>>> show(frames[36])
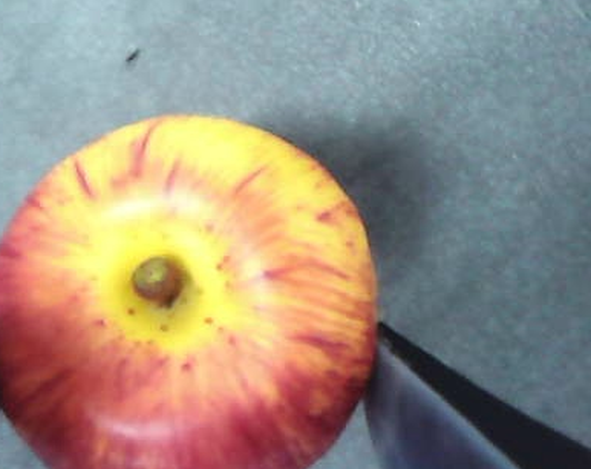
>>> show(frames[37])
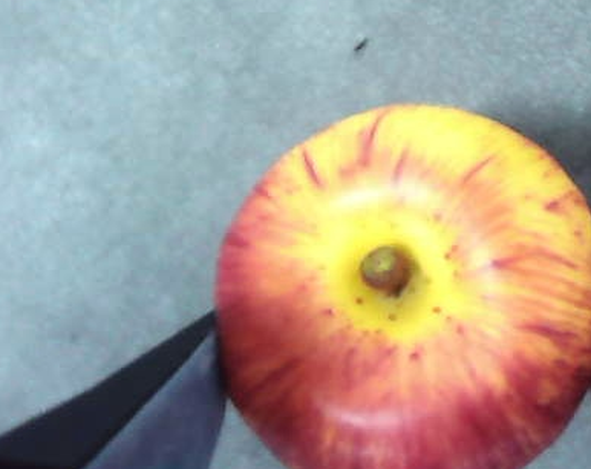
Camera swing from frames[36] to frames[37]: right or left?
left
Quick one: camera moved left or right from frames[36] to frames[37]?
left
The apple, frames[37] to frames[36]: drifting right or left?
left
